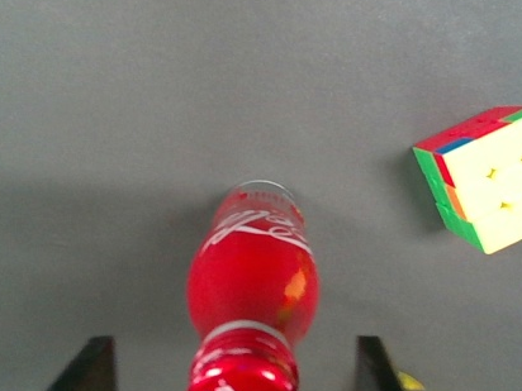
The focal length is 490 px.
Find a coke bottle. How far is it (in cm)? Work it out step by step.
Location: (252, 284)
Endpoints: (192, 318), (311, 320)
Span in the image = √((311 - 192)² + (320 - 318)²) = 119 px
Real span ≈ 4.2 cm
Depth = focal length × real span / span in the image = 490 × 4.2 / 119 = 17.3 cm
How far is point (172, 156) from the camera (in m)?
0.29
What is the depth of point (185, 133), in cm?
28.9
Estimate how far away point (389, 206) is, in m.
0.30
